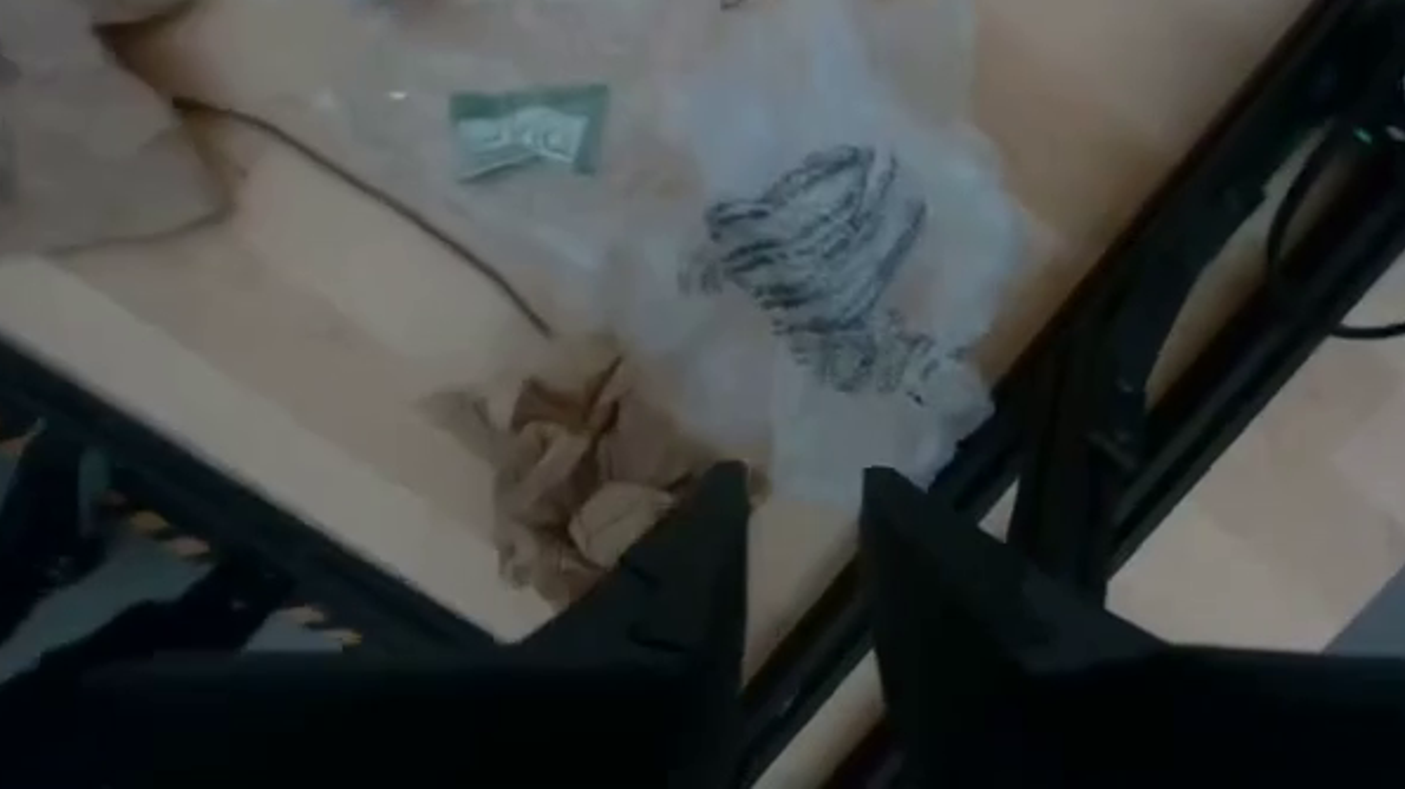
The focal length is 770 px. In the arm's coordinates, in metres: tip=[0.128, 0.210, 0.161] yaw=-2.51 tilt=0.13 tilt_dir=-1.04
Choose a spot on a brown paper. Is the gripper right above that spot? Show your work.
Brown paper: at (88, 173)
Going straight down, the gripper lands at: (749, 311)
Error right in the picture ≈ -0.204 m
Error up in the picture ≈ 0.048 m
Picture right, in the arm's axes = (cos(yaw), sin(yaw)) = (cos(-2.51), sin(-2.51)) = (-0.807, -0.590)
Picture up, in the arm's axes = (-sin(yaw), cos(yaw)) = (0.590, -0.807)
Move = error right * picture right + error up * picture up = -0.204 * (-0.807, -0.590) + 0.048 * (0.590, -0.807) = (0.193, 0.082) m
Goal = tip + move = (0.128, 0.210) + (0.193, 0.082) = (0.321, 0.292) m
Length of the move = sqrt(0.193^2 + 0.082^2) = 0.210 m
Lined up (within 0.02 m)? 0.210 >= 0.02, so no
